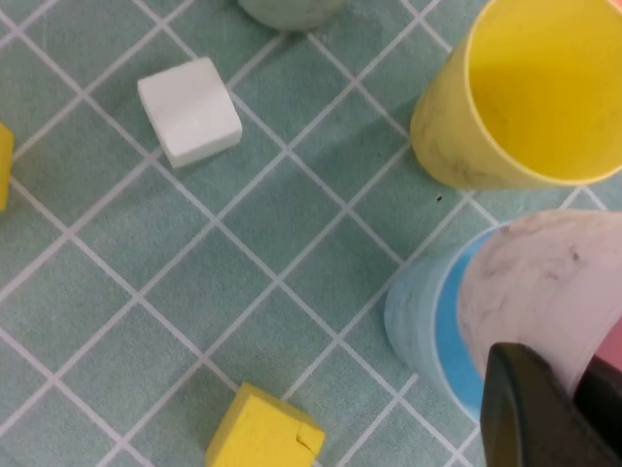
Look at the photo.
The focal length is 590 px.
Query: What's the distance to the white cube seen at (190, 110) from the camera position? Round it.
Result: 25 cm
Query: What's the distance to the spot at pixel (150, 80) from the camera position? Round it.
Result: 25 cm
Query: What's the distance to the pink cup seen at (554, 291) from the camera position? Round it.
Result: 11 cm
Query: What's the distance to the spot at pixel (565, 63) from the camera position? Round it.
Result: 26 cm
Query: What's the distance to the spot at pixel (122, 301) from the camera position? Round it.
Result: 27 cm
Query: What's the distance to the spot at pixel (97, 366) from the camera position? Round it.
Result: 26 cm
